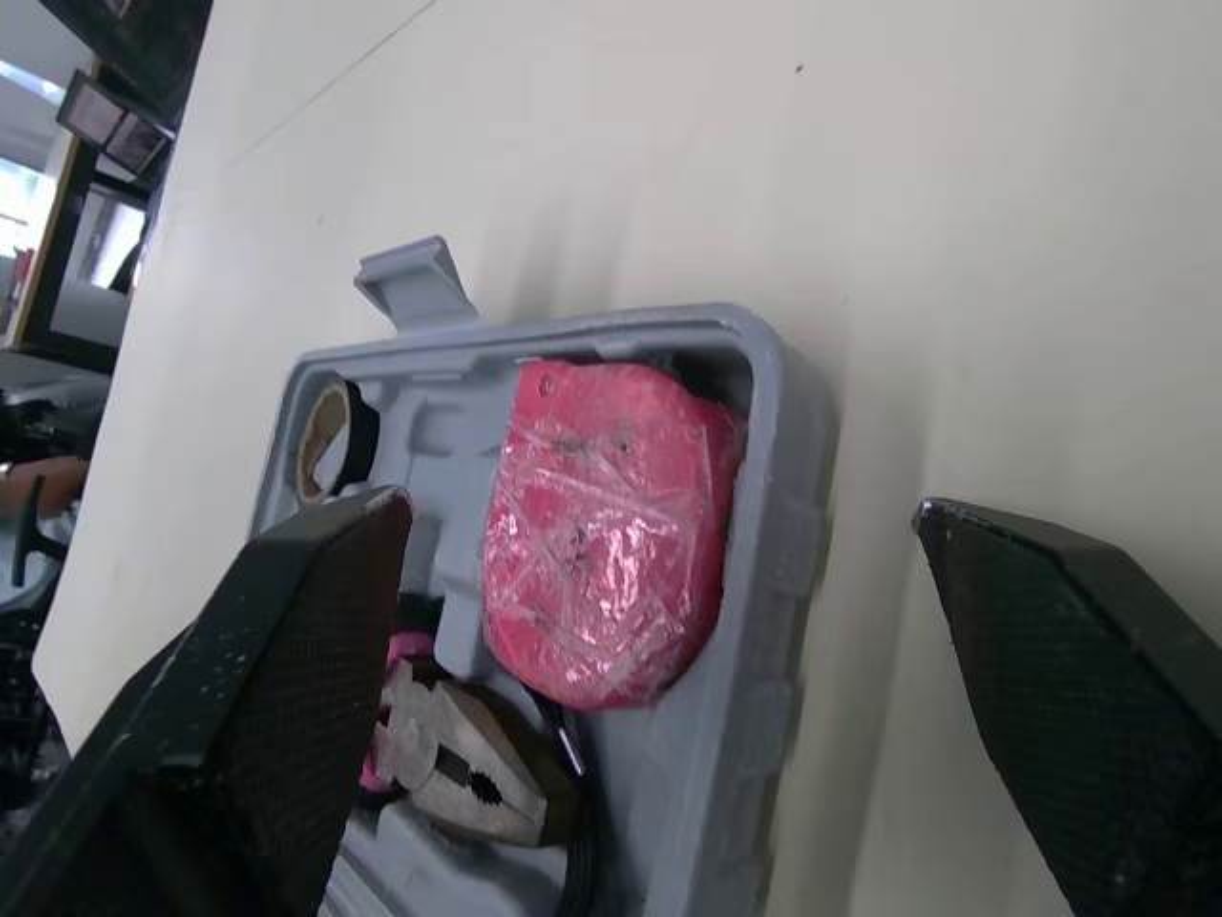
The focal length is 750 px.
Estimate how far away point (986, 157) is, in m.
0.107
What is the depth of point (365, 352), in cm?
21.5
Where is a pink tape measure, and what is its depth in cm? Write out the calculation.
Pixel: (602, 526)
Edge pixels: (581, 710), (631, 364)
Apparent size = √((631 − 581)² + (710 − 364)²) = 350 px
Actual size ≈ 5.7 cm
Depth = focal length × actual size ÷ apparent size = 750 × 5.7 ÷ 350 = 12.2 cm
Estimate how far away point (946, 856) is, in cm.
9.2
